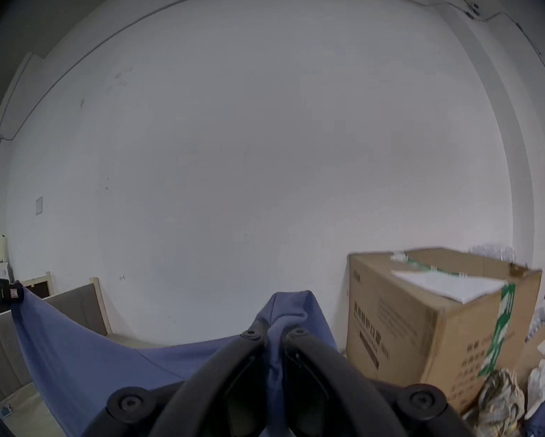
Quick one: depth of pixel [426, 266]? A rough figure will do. 51 centimetres.
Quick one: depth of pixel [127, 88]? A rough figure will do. 94 centimetres.
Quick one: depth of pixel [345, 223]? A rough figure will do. 86 centimetres.
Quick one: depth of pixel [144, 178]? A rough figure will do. 92 centimetres.
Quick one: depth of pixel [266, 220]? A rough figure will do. 88 centimetres.
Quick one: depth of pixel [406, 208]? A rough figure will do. 84 centimetres.
